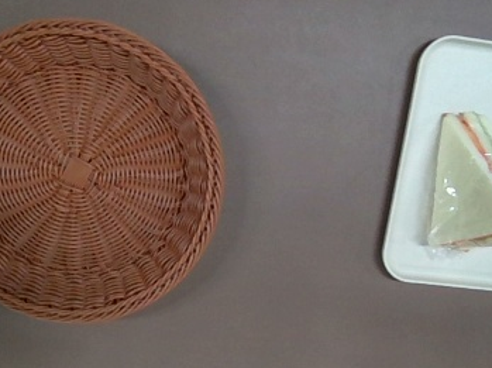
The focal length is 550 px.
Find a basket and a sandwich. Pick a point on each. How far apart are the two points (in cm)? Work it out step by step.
Basket: at (72, 162), depth ≈ 56.9 cm
Sandwich: at (485, 207), depth ≈ 60.3 cm
Gap across the image ≈ 45.2 cm
Depth gap = 60.3 - 56.9 = 3.4 cm
Distance = sqrt(gap across the image^2 + depth gap^2) = sqrt(45.2^2 + 3.4^2) = 45.3 cm
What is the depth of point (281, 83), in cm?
56.9
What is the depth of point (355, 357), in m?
0.636
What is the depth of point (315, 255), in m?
0.609
